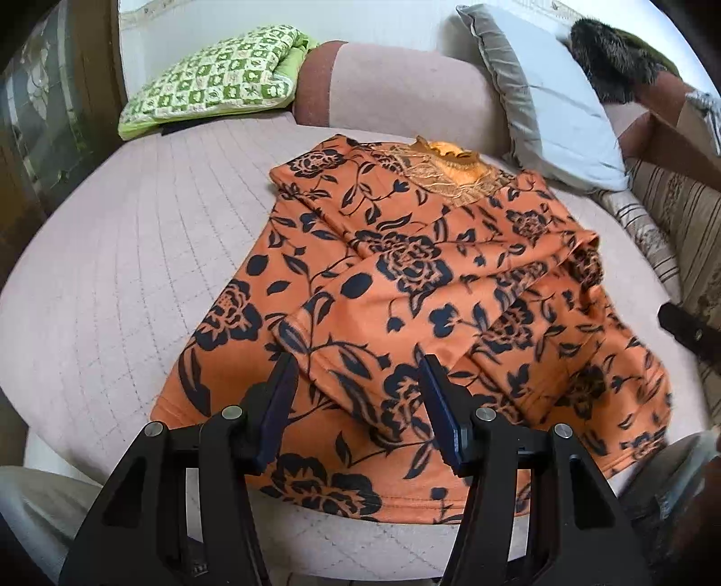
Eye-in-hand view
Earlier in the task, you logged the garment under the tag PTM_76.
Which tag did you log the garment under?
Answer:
PTM_76
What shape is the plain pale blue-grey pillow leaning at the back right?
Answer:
Roughly rectangular
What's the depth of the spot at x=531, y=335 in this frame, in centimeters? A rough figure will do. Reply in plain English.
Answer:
It's about 21 cm away.
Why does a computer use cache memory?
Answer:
It keeps frequently used data close to the processor so it can be reached faster.
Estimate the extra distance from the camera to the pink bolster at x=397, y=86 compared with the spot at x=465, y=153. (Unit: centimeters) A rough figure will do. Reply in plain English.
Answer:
9 cm more distance.
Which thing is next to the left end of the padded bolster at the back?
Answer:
A green and white checked pillow
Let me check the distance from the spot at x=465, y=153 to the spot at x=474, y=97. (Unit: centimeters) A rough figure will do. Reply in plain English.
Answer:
About 25 cm apart.
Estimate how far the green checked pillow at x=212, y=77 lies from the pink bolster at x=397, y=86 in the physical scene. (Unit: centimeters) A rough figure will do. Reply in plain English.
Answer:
Close to 44 cm.
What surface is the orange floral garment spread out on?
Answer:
It is spread out on a pale pinkish quilted seat, like a sofa or bed.
